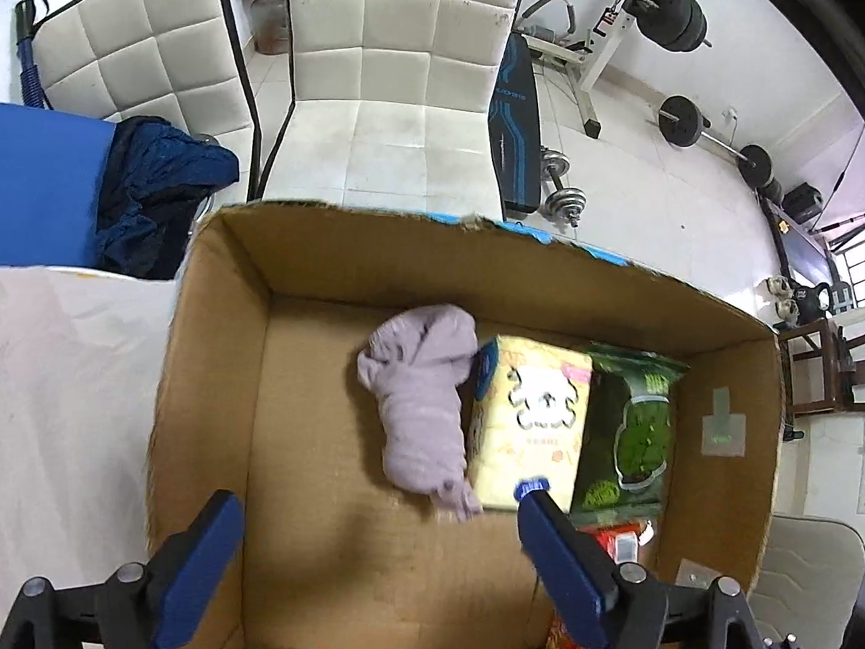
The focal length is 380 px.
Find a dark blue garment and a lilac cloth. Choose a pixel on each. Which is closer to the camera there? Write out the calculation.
Dark blue garment: pixel (159, 174), depth: about 49.2 cm
Lilac cloth: pixel (415, 360), depth: about 19.3 cm
Compare the depths: 19.3 < 49.2
Closer: lilac cloth
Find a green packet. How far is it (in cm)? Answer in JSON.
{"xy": [626, 425], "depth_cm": 19.1}
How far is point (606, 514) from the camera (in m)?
0.209
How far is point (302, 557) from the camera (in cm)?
21.8
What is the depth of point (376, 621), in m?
0.215
